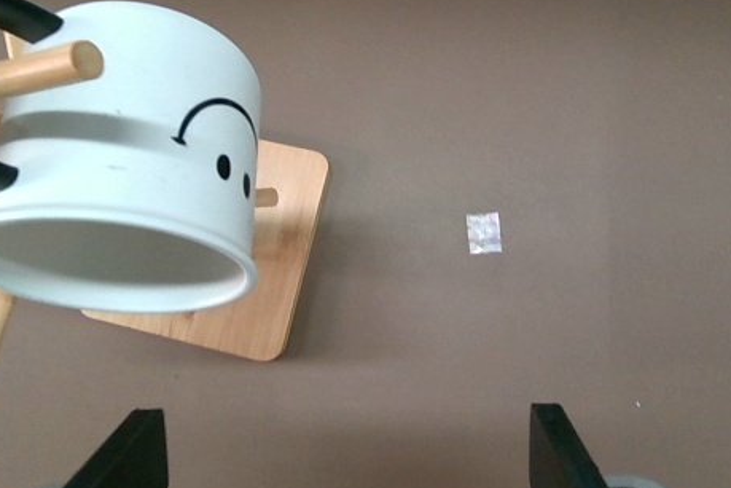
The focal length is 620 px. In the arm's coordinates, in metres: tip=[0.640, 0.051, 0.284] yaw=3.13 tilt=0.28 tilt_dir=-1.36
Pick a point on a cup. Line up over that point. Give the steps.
Cup: at (115, 181)
Going straight down, the gripper lands at: (403, 347)
Gap right in the picture ≈ -0.068 m
Gap up in the picture ≈ 0.066 m
Picture right, in the arm's axes = (cos(yaw), sin(yaw)) = (cos(3.13), sin(3.13)) = (-1.000, 0.012)
Picture up, in the arm's axes = (-sin(yaw), cos(yaw)) = (-0.012, -1.000)
Move = gap right × picture right + gap up × picture up = -0.068 × (-1.000, 0.012) + 0.066 × (-0.012, -1.000) = (0.067, -0.067) m
Goal = tip + move = (0.640, 0.051) + (0.067, -0.067) = (0.707, -0.016) m
Length of the move = √(0.067² + (-0.067)²) = 0.095 m
Already lined up (within 0.02 m)? 0.095 ≥ 0.02, so no
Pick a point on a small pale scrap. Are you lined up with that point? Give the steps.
Small pale scrap: at (483, 227)
Going straight down, the gripper lands at: (403, 347)
Gap right in the picture ≈ 0.061 m
Gap up in the picture ≈ 0.086 m
Picture right, in the arm's axes = (cos(yaw), sin(yaw)) = (cos(3.13), sin(3.13)) = (-1.000, 0.012)
Picture up, in the arm's axes = (-sin(yaw), cos(yaw)) = (-0.012, -1.000)
Move = gap right × picture right + gap up × picture up = 0.061 × (-1.000, 0.012) + 0.086 × (-0.012, -1.000) = (-0.062, -0.085) m
Goal = tip + move = (0.640, 0.051) + (-0.062, -0.085) = (0.578, -0.034) m
Length of the move = √((-0.062)² + (-0.085)²) = 0.105 m
Lined up (within 0.02 m)? 0.105 ≥ 0.02, so no
